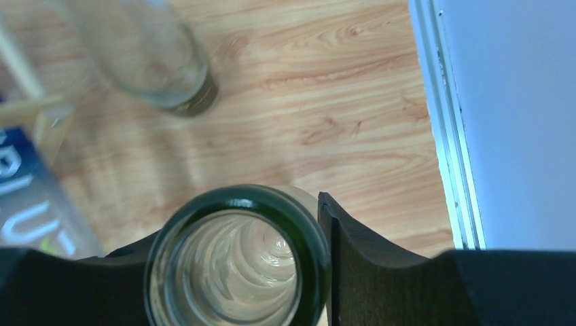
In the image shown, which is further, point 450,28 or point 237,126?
point 450,28

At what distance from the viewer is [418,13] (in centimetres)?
42.4

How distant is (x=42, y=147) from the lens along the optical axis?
0.233 m

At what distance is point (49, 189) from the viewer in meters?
0.224

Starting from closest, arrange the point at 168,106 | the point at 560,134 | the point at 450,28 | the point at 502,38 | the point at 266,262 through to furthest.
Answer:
1. the point at 266,262
2. the point at 168,106
3. the point at 560,134
4. the point at 502,38
5. the point at 450,28

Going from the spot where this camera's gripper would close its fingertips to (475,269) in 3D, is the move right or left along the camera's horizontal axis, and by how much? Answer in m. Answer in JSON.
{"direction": "right", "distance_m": 0.027}

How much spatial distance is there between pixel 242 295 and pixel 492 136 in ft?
1.433

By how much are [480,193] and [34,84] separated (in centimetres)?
64.2

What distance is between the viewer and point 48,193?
222 mm

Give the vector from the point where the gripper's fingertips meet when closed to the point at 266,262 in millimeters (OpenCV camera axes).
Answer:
(-1, 21, -33)

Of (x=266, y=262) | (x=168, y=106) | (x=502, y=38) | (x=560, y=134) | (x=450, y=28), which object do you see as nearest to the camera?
(x=266, y=262)

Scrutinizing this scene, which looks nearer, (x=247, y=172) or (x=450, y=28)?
(x=247, y=172)

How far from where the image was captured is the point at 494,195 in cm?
42.7

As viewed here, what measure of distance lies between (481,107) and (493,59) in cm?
6.9

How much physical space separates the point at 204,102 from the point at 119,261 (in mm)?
278

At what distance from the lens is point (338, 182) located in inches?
15.51

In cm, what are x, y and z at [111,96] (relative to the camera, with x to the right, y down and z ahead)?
(-22.0, -8.2, 36.8)

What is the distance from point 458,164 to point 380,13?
254mm

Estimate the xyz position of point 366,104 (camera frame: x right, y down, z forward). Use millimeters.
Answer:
(110, -77, 395)

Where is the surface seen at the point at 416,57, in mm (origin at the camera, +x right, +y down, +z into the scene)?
(181, -143, 400)

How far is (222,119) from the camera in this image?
38.0 cm

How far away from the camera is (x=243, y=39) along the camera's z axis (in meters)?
0.380

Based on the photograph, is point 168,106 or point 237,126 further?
point 237,126

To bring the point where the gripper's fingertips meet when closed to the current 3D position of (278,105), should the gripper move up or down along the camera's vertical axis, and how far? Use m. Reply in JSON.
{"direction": "up", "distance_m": 0.093}

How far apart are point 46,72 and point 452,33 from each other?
560mm

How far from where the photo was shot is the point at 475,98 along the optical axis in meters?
0.422

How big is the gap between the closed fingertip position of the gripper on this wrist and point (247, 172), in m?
0.239
